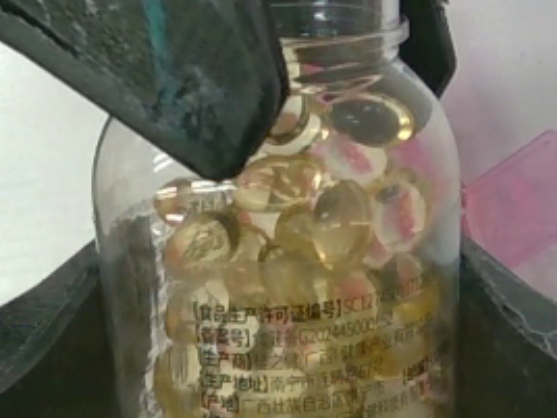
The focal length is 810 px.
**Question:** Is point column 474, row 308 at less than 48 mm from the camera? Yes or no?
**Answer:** No

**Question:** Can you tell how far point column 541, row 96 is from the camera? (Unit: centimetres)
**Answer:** 26.2 cm or so.

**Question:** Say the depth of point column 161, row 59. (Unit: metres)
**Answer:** I'd say 0.079 m.

